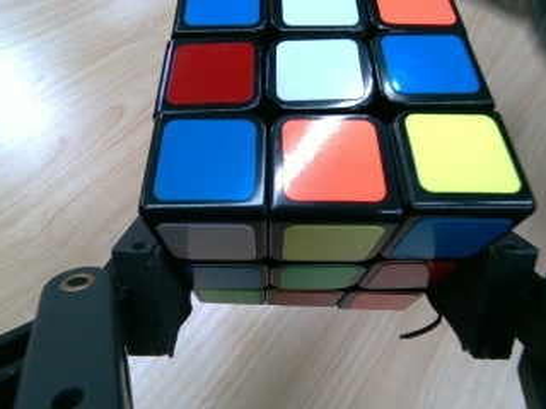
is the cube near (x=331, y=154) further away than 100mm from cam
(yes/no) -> no
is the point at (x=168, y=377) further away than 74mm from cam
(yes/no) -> yes
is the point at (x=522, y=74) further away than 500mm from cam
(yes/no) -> no
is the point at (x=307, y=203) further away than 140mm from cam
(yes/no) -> no
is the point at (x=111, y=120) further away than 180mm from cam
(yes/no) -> yes
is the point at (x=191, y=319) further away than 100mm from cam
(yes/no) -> yes
